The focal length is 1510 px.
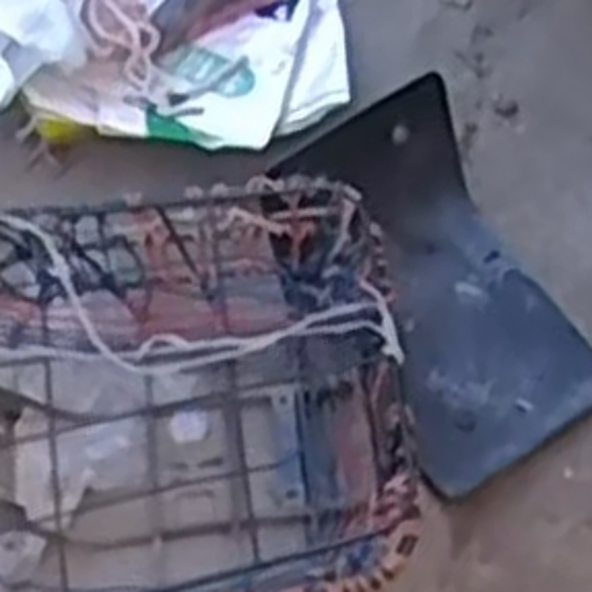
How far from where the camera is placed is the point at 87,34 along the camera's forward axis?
3.844ft

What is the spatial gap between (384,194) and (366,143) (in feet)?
0.155

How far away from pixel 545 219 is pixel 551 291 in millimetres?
73

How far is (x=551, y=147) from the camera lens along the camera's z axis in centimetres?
126.2

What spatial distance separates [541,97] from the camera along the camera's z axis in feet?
4.188

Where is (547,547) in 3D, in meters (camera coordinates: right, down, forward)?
(0.185, 0.184, 1.119)

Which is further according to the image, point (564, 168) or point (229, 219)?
point (564, 168)

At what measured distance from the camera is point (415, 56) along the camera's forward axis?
1.269 m

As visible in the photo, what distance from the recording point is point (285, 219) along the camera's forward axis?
3.565ft

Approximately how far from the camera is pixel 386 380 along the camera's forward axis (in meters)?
1.009

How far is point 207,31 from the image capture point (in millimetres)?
1229

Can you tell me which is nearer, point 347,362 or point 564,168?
point 347,362

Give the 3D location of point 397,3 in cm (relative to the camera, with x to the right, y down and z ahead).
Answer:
(8.7, -25.3, 129.4)

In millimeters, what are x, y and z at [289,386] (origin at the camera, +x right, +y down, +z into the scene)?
(-4, 67, 1141)

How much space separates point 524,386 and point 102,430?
1.041ft

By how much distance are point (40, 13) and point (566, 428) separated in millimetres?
505

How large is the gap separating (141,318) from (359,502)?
0.215m

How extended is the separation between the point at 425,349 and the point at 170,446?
206mm

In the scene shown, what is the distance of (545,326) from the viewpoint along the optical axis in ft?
3.879

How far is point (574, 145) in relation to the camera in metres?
1.266
